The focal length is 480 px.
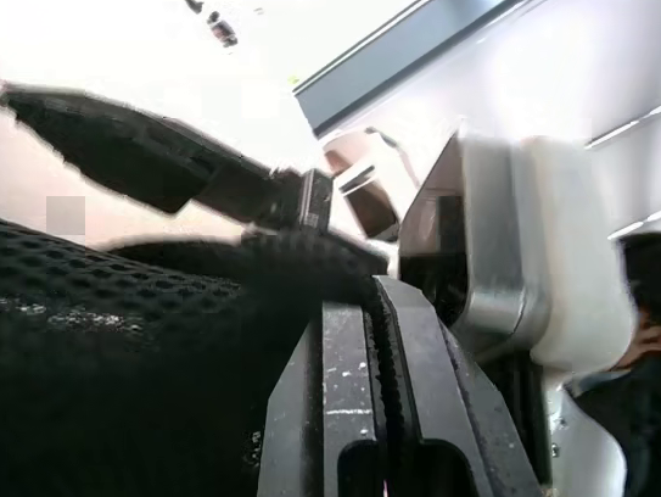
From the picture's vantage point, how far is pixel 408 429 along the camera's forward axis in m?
0.061

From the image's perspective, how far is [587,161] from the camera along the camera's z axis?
0.381 ft

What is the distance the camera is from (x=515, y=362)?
0.104 metres

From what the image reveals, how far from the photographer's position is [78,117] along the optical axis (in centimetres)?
13.6

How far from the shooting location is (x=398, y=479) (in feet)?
0.202

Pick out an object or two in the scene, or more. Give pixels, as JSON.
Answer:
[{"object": "soft black mesh drawstring pouch", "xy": [74, 363]}]

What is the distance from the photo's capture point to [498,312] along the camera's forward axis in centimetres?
9.7

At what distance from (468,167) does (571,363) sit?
4.9cm

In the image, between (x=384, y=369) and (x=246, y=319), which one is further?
(x=246, y=319)

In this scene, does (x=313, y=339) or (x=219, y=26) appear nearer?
(x=313, y=339)

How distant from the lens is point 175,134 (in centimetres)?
14.9

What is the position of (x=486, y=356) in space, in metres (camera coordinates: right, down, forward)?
(0.034, 0.023, 0.104)

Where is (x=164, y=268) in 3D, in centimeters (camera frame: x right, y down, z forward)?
(-3.9, 0.5, 11.1)

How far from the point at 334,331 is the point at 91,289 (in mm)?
58

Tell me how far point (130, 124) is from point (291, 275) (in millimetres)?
80

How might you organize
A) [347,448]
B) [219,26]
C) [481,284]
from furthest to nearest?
[219,26] > [481,284] > [347,448]

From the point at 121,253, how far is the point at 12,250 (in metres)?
0.023

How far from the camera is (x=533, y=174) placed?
0.112m
